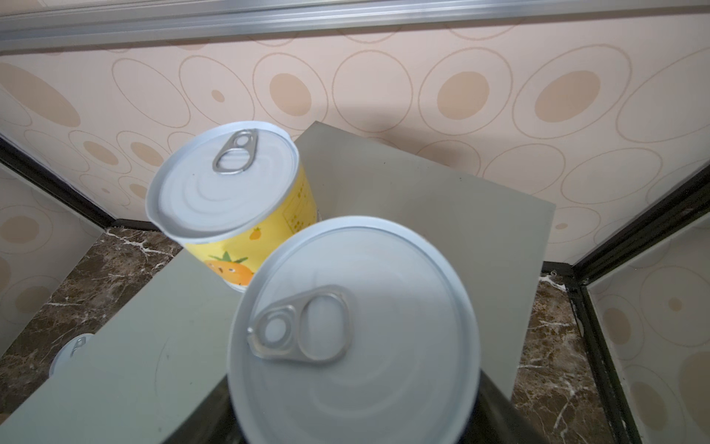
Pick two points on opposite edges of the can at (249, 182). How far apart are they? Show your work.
Real span ~ 6.9 cm
Edges: (183, 246), (292, 142)
Apparent span = sqrt((292 - 183)**2 + (246 - 142)**2) = 151 px
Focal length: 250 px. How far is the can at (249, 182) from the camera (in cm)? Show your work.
Distance from the camera = focal length * real span / apparent span = 250 * 6.9 / 151 = 11.4 cm
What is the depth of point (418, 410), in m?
0.064
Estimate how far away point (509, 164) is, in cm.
36.6
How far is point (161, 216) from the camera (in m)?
0.115
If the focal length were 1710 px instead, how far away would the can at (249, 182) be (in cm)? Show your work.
Distance from the camera = focal length * real span / apparent span = 1710 * 6.9 / 151 = 78.1 cm
